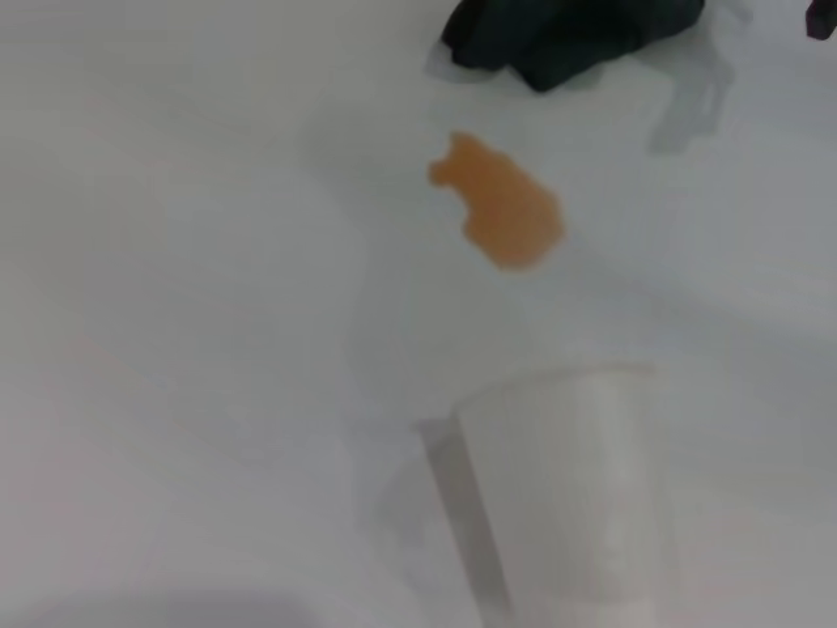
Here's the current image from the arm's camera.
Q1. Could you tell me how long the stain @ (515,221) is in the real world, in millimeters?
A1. Approximately 66 mm

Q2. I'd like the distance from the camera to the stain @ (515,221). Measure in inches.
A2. Approximately 14.2 in

